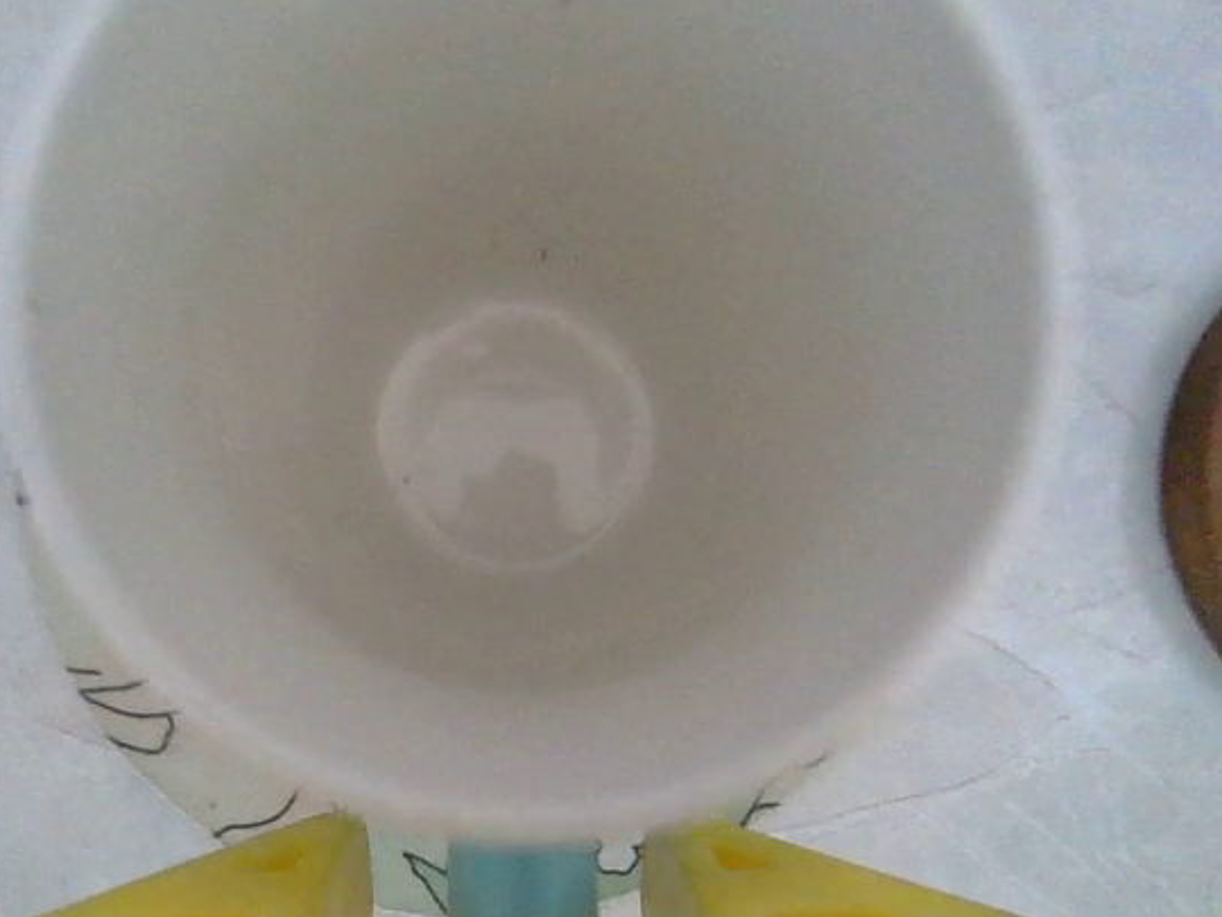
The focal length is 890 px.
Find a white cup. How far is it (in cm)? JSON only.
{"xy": [523, 376], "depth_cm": 17.2}
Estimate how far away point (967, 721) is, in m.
0.17
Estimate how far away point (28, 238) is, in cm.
6.7
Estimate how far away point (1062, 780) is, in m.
0.17
